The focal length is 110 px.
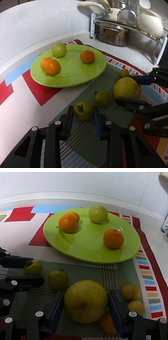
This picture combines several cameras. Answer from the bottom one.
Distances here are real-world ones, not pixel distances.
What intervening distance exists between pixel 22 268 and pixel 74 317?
0.354 ft

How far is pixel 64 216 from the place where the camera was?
0.715 feet

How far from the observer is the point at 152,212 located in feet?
1.072

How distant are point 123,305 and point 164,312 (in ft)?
0.396

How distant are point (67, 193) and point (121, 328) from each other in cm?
36.9

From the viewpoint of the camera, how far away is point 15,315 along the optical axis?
10.7 cm

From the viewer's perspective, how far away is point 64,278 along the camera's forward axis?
134mm

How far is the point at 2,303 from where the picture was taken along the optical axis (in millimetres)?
70

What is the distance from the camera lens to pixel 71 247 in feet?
0.620

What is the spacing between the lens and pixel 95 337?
10.3 centimetres

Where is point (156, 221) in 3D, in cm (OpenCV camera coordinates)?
(27.4, -13.9, 33.4)

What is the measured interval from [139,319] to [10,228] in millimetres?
329

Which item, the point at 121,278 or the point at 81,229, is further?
the point at 81,229

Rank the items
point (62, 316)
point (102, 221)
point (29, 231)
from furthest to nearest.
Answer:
point (102, 221)
point (29, 231)
point (62, 316)

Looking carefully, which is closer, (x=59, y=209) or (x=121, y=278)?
(x=121, y=278)

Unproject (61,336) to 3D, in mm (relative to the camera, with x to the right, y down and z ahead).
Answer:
(-28, 93, 100)

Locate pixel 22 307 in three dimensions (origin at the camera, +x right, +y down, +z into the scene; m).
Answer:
(-0.082, 0.067, 0.118)

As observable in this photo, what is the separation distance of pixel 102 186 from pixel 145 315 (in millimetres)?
353

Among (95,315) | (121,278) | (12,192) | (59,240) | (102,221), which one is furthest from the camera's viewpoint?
(12,192)

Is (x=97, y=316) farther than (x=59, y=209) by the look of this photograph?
No

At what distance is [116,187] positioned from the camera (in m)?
0.288

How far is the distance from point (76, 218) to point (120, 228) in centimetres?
11.6

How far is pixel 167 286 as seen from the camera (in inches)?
6.51
